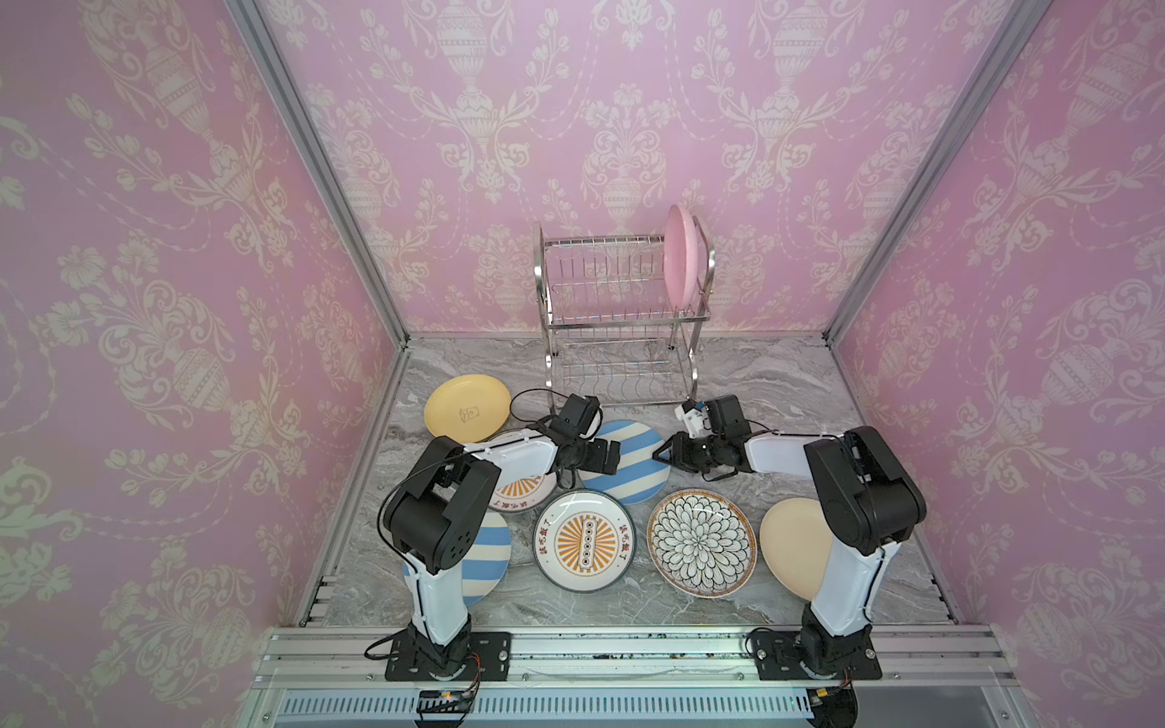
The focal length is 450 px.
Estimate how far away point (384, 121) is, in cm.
85.3
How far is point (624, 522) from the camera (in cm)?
89.1
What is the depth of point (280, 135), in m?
0.809
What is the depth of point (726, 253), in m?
1.073
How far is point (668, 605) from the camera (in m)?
0.808
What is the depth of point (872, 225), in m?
1.016
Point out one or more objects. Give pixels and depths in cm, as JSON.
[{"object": "pink plate", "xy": [685, 256], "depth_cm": 76.2}, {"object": "aluminium rail frame", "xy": [625, 677], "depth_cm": 73.7}, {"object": "chrome wire dish rack", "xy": [611, 338], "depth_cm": 123.9}]
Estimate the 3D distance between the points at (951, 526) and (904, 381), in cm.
30.9
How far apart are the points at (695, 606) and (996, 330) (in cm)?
70.9
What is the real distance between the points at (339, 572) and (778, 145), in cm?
118.1
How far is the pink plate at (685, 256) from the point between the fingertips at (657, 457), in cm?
43.9
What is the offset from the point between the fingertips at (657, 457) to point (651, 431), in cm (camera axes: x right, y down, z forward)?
-0.6, -5.1, 4.6
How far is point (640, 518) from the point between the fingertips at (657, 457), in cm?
13.9
